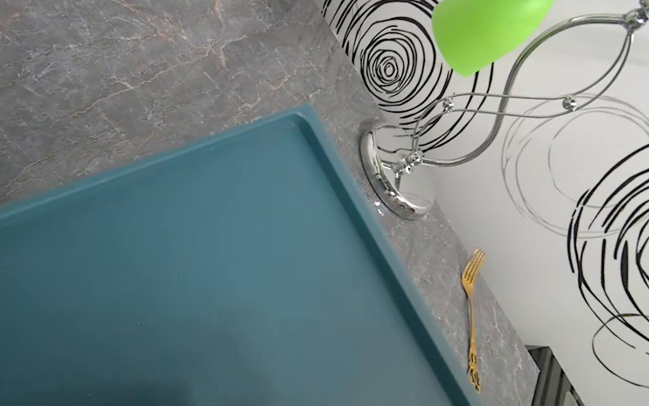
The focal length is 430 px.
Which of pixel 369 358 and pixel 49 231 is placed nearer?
pixel 49 231

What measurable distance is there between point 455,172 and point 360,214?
0.635m

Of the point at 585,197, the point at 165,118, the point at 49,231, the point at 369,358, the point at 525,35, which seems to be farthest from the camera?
the point at 585,197

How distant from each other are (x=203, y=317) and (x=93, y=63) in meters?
0.353

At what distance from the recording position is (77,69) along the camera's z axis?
14.04 inches

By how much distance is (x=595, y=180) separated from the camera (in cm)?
66.1

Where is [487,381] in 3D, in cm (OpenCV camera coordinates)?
(21.6, 22.7, 60.6)

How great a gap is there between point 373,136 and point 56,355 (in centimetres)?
57.8

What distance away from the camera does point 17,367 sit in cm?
7.8

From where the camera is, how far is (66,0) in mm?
376

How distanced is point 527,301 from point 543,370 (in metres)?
0.102

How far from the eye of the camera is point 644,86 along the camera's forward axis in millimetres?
601

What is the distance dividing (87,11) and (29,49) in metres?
0.079

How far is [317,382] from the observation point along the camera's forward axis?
121 millimetres

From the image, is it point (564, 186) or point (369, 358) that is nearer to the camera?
point (369, 358)

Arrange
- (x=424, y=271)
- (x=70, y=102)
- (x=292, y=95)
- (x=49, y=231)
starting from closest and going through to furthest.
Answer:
(x=49, y=231), (x=70, y=102), (x=292, y=95), (x=424, y=271)

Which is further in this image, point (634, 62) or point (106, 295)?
point (634, 62)

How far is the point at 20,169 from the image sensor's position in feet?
0.955

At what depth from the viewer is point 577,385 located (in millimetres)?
768

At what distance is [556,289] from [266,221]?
0.727 m

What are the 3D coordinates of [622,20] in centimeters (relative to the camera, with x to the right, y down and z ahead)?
(29.9, -17.4, 47.6)

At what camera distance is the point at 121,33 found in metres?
0.406

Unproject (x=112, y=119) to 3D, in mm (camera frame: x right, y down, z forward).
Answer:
(-190, -69, 361)
